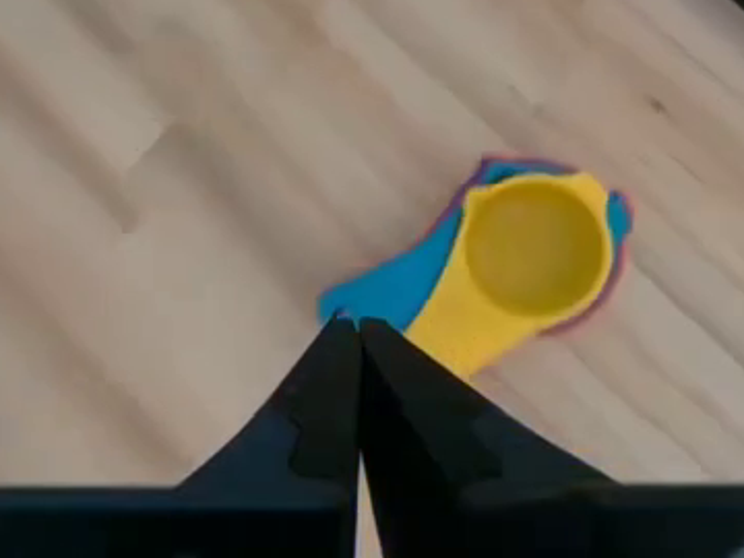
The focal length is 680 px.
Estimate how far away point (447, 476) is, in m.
0.06
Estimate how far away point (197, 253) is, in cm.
38.5
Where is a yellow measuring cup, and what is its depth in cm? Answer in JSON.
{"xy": [532, 265], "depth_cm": 30.4}
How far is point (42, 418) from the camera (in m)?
0.40
